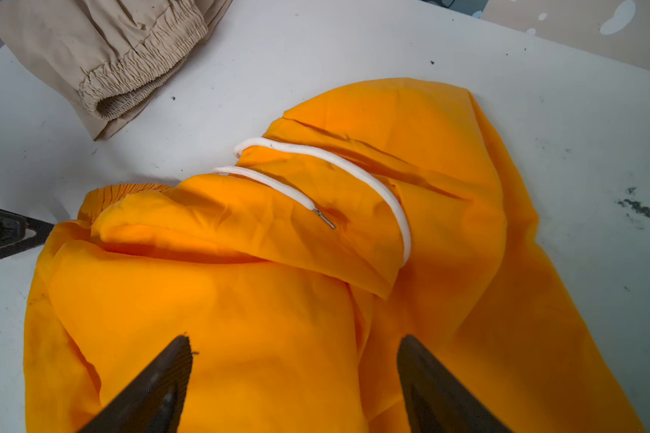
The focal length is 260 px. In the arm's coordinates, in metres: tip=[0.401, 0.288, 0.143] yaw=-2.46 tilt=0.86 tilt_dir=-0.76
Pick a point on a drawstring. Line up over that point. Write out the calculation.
Drawstring: at (254, 142)
Going straight down, the gripper lands at: (309, 332)
Offset right in the picture ≈ -0.049 m
Offset up in the picture ≈ 0.151 m
Picture right, in the arm's axes = (cos(yaw), sin(yaw)) = (cos(-2.46), sin(-2.46)) = (-0.777, -0.630)
Picture up, in the arm's axes = (-sin(yaw), cos(yaw)) = (0.630, -0.777)
Move = offset right * picture right + offset up * picture up = -0.049 * (-0.777, -0.630) + 0.151 * (0.630, -0.777) = (0.133, -0.086) m
Goal = tip + move = (0.401, 0.288) + (0.133, -0.086) = (0.534, 0.202) m
Distance to move = sqrt(0.133^2 + (-0.086)^2) = 0.158 m
Already lined up (within 0.02 m)? 0.158 >= 0.02, so no
